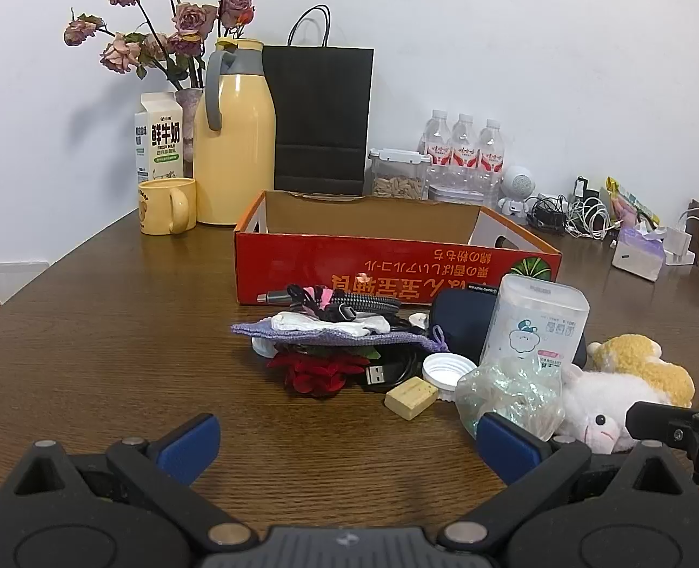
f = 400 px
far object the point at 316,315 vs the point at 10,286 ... The point at 10,286.
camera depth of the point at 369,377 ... 26 centimeters.
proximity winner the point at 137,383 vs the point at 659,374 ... The point at 659,374.
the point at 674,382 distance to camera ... 20 centimeters.
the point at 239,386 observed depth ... 26 centimeters.
